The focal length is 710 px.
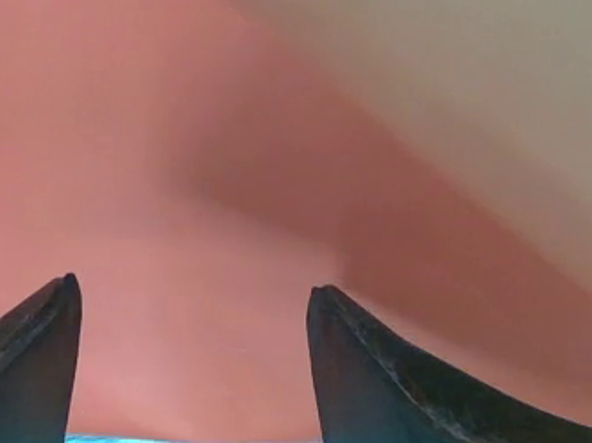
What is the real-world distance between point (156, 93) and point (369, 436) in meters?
0.123

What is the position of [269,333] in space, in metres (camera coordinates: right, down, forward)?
(-0.008, 0.032, 0.203)

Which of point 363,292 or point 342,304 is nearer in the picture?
point 342,304

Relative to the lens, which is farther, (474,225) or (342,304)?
(474,225)

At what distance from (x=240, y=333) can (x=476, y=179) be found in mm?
78

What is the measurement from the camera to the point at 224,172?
0.193 m

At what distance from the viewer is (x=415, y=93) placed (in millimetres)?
178

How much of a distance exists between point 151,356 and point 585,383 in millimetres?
120

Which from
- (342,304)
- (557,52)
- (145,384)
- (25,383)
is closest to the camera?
(25,383)

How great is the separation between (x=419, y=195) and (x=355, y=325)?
0.245ft

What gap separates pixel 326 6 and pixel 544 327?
0.098 meters

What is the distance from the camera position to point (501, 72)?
6.82 inches

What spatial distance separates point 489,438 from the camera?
73 millimetres

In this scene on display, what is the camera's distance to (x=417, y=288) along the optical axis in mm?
192

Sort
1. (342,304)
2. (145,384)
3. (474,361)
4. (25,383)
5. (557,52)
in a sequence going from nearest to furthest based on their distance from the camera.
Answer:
(25,383), (342,304), (557,52), (474,361), (145,384)

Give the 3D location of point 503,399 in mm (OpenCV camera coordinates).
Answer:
(25, 22, 91)

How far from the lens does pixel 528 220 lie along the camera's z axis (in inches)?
7.17

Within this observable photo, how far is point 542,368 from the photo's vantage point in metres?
0.192

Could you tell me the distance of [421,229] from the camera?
0.615 feet

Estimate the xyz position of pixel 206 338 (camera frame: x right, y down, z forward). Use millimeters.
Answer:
(-27, 35, 208)

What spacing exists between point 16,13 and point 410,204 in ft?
0.398

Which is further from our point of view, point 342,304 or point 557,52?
point 557,52

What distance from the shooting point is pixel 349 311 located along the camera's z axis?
12.5 centimetres
